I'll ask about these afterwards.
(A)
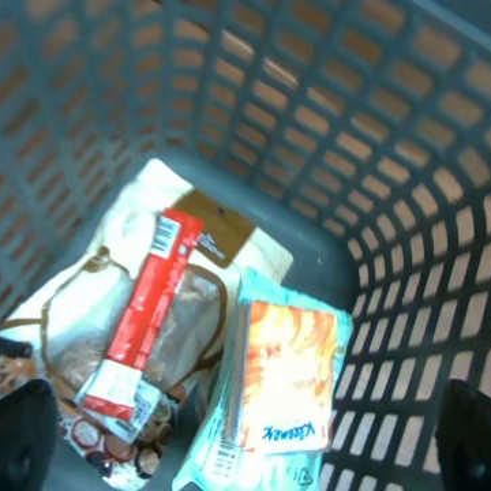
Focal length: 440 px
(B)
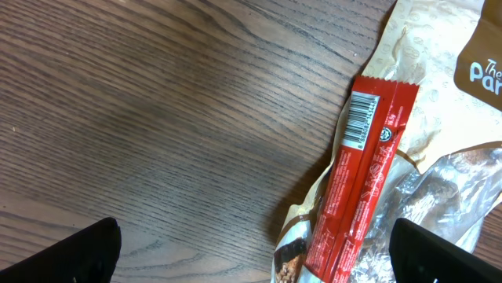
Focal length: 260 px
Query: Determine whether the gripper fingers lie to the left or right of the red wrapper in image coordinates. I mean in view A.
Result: right
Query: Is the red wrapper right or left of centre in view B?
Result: right
